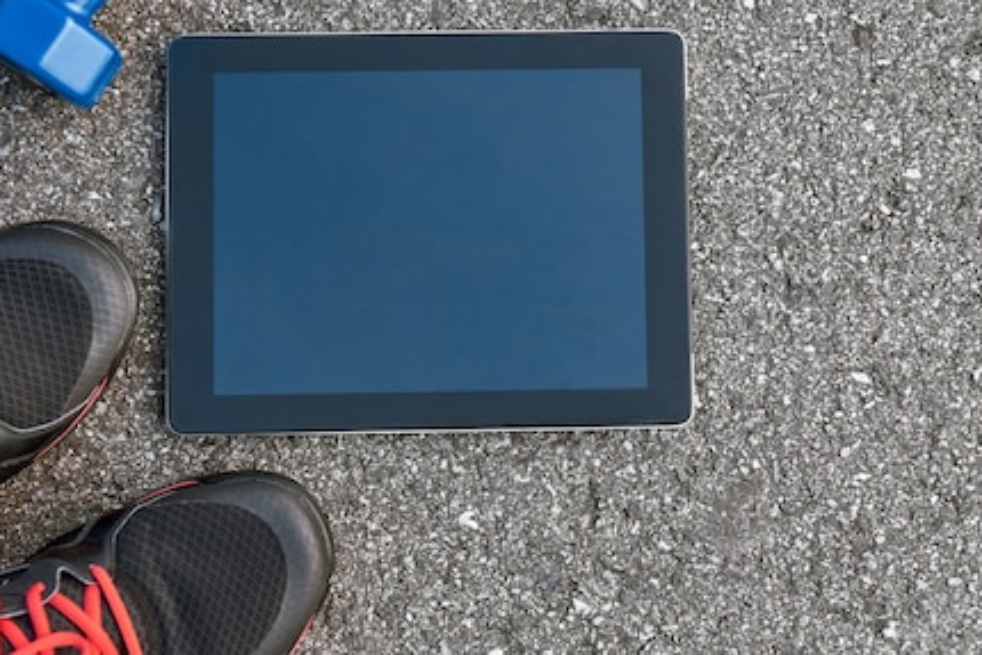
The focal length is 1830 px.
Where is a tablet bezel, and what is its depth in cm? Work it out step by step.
Location: (425, 405)
Opposite edges: (170, 240), (686, 231)
Apparent size = sqrt((686 - 170)**2 + (240 - 231)**2) = 516 px
Actual size ~ 24.4 cm
Depth = focal length * actual size / apparent size = 1830 * 24.4 / 516 = 86.5 cm
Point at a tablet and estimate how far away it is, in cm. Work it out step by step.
Location: (423, 231)
Opposite edges: (167, 236), (683, 227)
Apparent size = sqrt((683 - 167)**2 + (236 - 227)**2) = 516 px
Actual size ~ 24.3 cm
Depth = focal length * actual size / apparent size = 1830 * 24.3 / 516 = 86.2 cm
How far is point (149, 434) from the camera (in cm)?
87.1
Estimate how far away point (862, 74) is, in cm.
88.9
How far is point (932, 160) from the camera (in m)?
0.89
